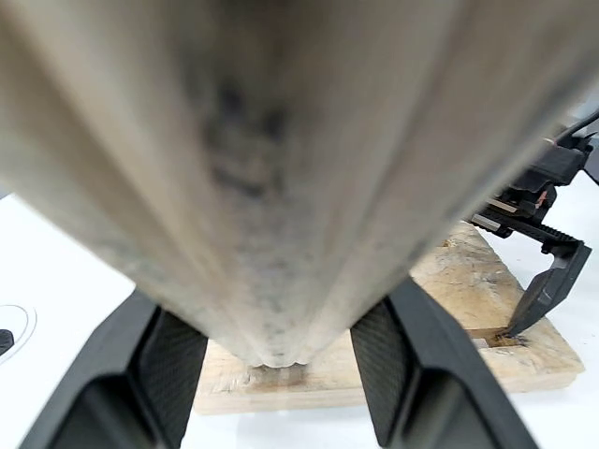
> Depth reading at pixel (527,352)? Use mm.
166 mm.
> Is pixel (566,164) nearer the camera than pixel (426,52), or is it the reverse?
Pixel (426,52).
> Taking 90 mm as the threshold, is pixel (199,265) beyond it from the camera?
No.
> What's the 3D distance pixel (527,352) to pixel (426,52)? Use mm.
204 mm.
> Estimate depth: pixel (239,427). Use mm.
143 mm.
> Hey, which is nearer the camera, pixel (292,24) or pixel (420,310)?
Pixel (292,24).
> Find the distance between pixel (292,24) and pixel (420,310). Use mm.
59 mm.
